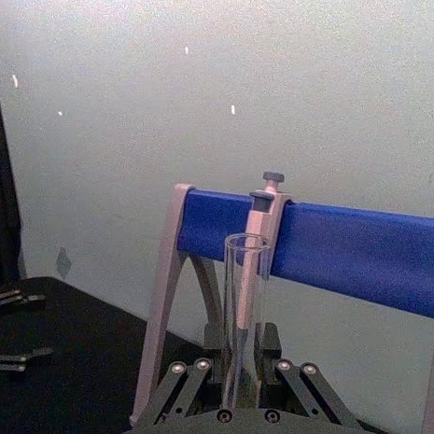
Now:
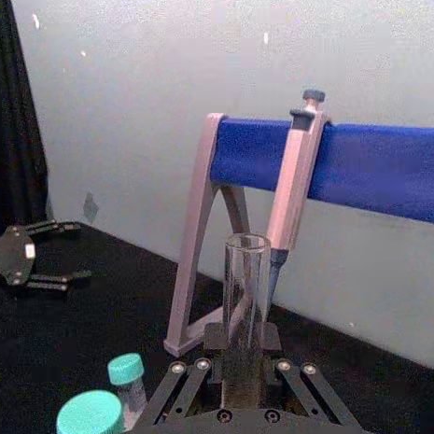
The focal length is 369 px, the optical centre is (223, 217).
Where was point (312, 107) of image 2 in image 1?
[271, 189]
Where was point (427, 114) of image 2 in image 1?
[384, 187]
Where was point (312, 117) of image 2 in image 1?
[271, 198]
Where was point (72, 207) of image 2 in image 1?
[45, 262]
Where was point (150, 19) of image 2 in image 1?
[125, 85]
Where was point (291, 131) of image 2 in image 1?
[252, 211]
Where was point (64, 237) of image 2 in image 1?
[28, 308]
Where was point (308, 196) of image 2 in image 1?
[271, 272]
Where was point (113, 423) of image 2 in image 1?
out of view
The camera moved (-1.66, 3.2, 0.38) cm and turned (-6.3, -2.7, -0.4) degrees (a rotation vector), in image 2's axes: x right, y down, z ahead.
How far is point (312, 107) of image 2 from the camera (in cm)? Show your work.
Same point in image 1: (271, 189)
Lens distortion: small
With the camera's turn undone = (271, 189) rotated by (6.3, 2.7, 0.4) degrees = (290, 148)
Disparity in y = 148 - 107 = 41 px
Pixels from centre = 148 - 217 = -69 px
Depth = (focal length * move down - pixels from centre * move ahead) / disparity = (369 * 3.2 - (-69) * 0.38) / 41 = (1180.8 - (-26.22)) / 41 = 1207.02 / 41 = 29.4 cm
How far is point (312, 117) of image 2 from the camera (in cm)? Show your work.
Same point in image 1: (271, 198)
Lens distortion: small
With the camera's turn undone = (271, 198) rotated by (6.3, 2.7, 0.4) degrees = (290, 157)
Disparity in y = 157 - 117 = 40 px
Pixels from centre = 157 - 217 = -60 px
Depth = (focal length * move down - pixels from centre * move ahead) / disparity = (369 * 3.2 - (-60) * 0.38) / 40 = (1180.8 - (-22.8)) / 40 = 1203.6 / 40 = 30.1 cm
